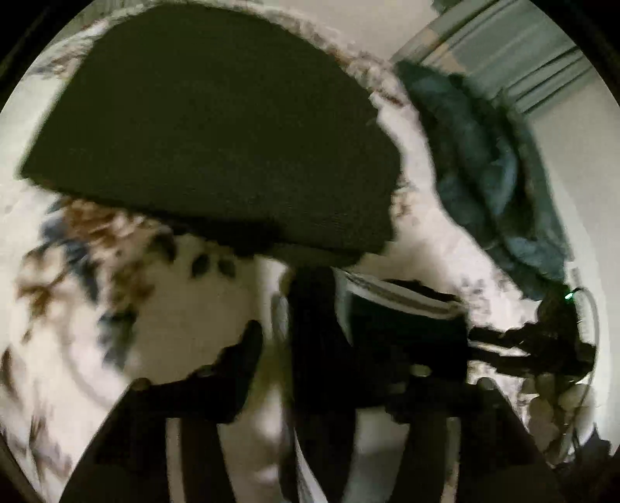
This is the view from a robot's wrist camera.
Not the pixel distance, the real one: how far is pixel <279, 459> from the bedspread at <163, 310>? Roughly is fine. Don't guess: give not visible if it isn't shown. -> About 14 cm
